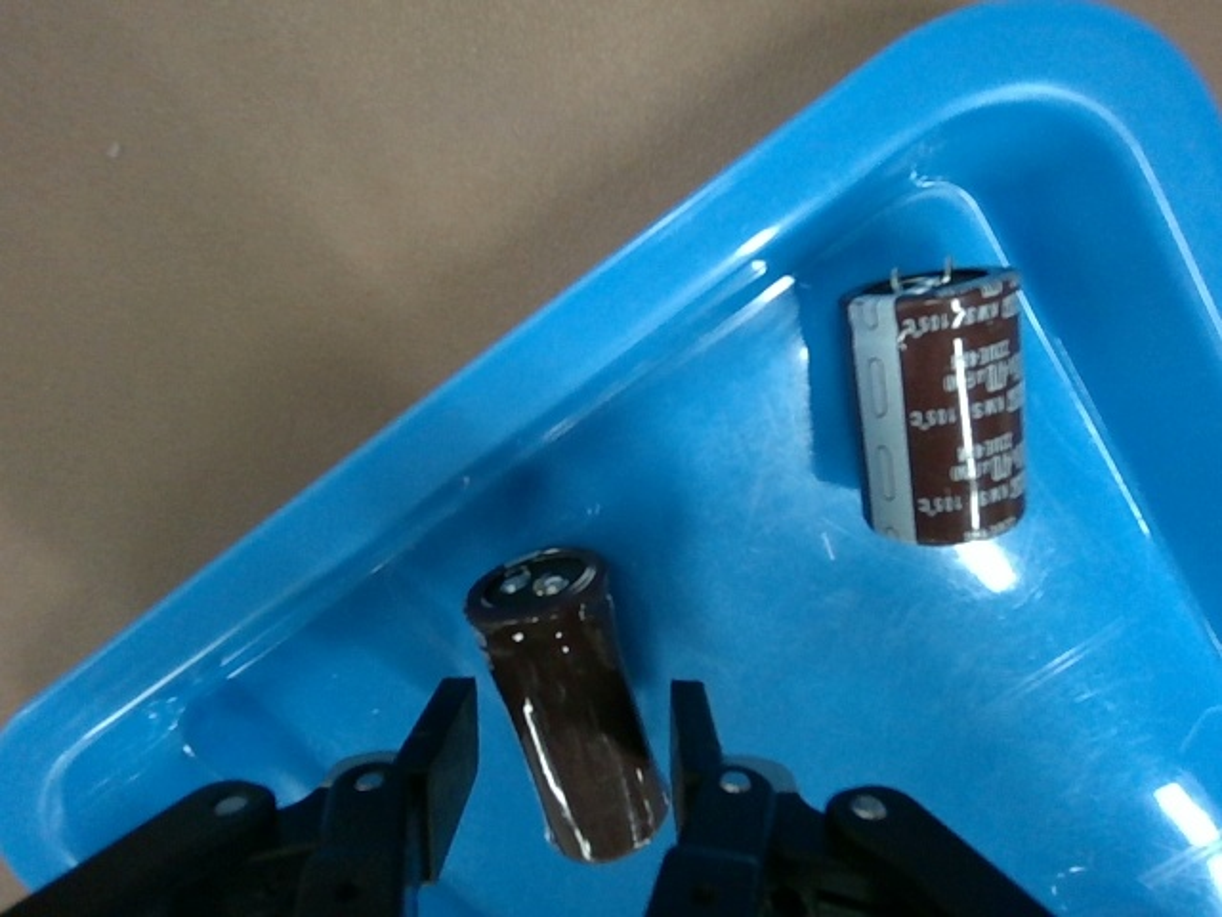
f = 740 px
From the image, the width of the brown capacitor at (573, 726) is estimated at 0.024 m.
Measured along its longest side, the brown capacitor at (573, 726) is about 0.065 m.
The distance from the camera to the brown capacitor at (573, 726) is 0.143 m.
